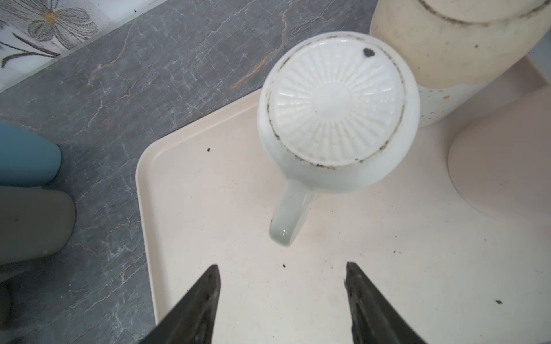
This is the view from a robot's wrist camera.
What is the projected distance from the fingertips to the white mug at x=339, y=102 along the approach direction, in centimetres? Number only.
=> 4.8
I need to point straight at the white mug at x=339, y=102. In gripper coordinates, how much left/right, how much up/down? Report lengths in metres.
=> right 0.033, up 0.068
